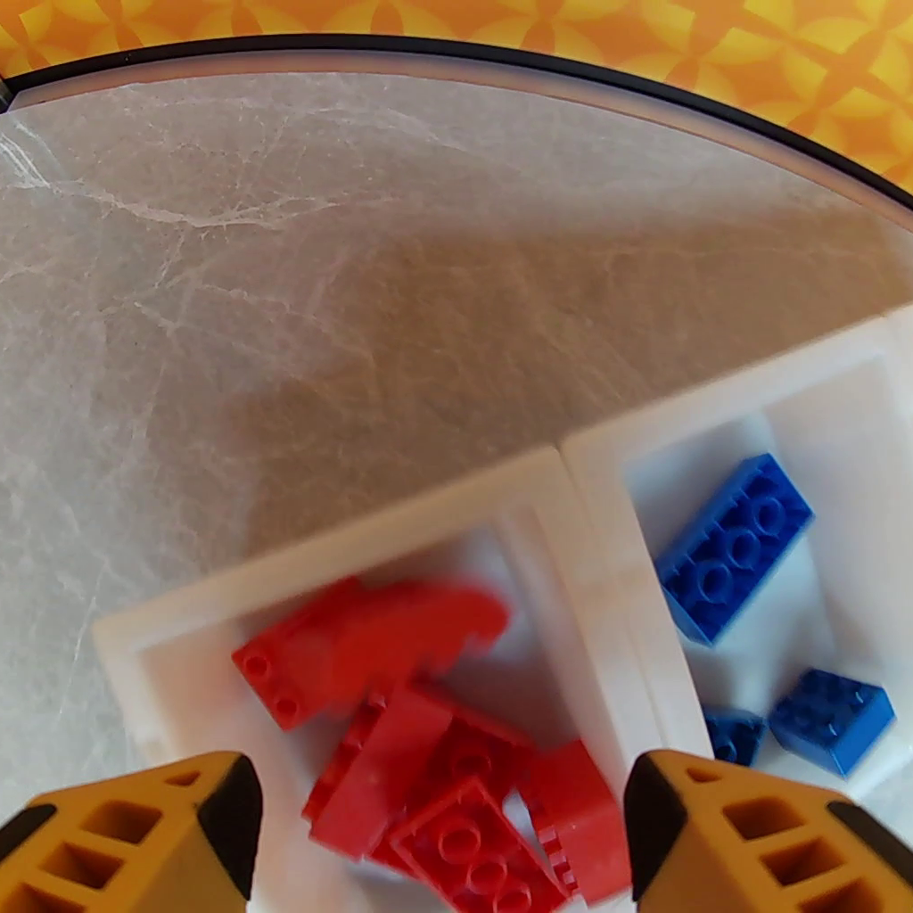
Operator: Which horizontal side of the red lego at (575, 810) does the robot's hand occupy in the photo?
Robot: left
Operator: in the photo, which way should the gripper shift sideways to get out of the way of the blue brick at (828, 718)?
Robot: left
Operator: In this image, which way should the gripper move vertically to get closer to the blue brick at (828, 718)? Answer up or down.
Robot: down
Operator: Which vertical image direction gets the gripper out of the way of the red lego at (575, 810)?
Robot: up
